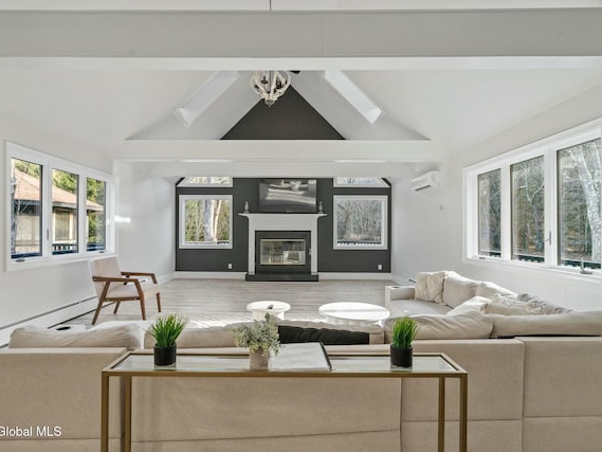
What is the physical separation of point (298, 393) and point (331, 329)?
1.23 feet

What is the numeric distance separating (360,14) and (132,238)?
580cm

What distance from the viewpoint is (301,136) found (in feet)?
26.0

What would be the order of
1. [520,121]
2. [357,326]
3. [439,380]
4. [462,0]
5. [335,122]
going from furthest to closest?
[335,122], [520,121], [462,0], [357,326], [439,380]

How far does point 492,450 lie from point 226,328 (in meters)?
1.42

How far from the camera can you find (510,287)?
171 inches

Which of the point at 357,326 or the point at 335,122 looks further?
the point at 335,122

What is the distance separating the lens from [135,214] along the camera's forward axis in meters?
7.08

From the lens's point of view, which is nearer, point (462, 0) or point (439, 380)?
point (439, 380)

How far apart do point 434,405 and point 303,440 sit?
2.12 ft

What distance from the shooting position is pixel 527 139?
4066mm

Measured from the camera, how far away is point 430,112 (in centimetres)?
513

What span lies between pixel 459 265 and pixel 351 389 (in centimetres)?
447

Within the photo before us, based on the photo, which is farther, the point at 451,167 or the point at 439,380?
the point at 451,167

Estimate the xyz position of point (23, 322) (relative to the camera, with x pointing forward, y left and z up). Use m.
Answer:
(4.15, 3.05, -1.06)

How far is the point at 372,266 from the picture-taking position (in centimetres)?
942

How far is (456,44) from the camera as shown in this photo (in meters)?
2.62

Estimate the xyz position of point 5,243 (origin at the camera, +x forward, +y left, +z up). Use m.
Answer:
(3.88, 3.04, -0.19)

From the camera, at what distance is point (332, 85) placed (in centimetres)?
610

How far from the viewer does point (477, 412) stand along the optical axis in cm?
188

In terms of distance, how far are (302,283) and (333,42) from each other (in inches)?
257

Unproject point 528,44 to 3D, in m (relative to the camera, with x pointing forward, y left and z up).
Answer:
(2.59, -1.51, 1.20)

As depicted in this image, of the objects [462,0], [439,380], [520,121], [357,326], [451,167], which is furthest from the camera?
[451,167]
